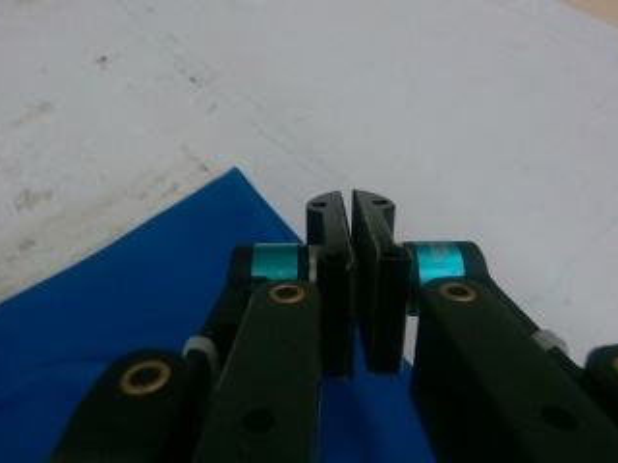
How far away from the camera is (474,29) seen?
0.264 meters

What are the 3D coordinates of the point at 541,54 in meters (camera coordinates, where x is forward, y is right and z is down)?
(0.247, 0.137, -0.104)

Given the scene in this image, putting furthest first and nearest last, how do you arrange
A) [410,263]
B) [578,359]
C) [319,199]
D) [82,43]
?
1. [82,43]
2. [578,359]
3. [319,199]
4. [410,263]

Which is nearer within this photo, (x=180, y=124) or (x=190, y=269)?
(x=190, y=269)

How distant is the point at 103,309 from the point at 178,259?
0.133ft

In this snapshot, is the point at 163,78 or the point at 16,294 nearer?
the point at 16,294

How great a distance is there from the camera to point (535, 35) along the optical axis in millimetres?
256

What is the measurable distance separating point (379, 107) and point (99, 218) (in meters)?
0.166

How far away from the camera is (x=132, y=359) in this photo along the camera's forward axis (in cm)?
6.0

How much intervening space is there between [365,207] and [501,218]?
0.390 ft

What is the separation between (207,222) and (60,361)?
0.292 feet

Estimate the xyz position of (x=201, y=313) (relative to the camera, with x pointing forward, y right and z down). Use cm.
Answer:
(18.3, -4.7, 3.6)

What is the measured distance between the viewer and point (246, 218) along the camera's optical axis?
0.207 meters

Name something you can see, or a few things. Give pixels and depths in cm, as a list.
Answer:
- blue cloth (87,326): 18.9 cm

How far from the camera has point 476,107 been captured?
232 millimetres

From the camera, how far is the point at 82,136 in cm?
25.5

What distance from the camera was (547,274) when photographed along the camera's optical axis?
18.2cm

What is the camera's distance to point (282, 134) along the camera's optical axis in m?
0.237
